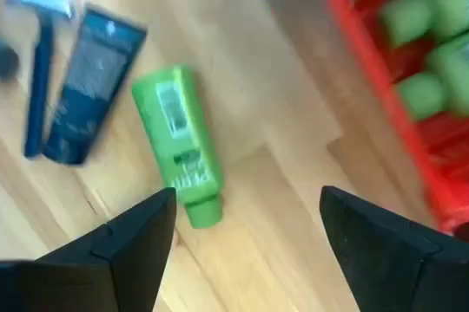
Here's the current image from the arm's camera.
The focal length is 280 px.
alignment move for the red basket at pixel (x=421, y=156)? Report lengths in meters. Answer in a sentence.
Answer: The gripper is lined up with the red basket at pixel (x=421, y=156) once it moves 0.067 m right and 0.016 m up.
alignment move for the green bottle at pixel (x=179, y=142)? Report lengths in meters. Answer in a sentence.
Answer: The gripper is lined up with the green bottle at pixel (x=179, y=142) once it moves 0.039 m left and 0.005 m up.
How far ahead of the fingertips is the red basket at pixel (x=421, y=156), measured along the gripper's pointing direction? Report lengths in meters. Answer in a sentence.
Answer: The remaining forward travel before the fingers are even with the red basket at pixel (x=421, y=156) is 0.010 m.
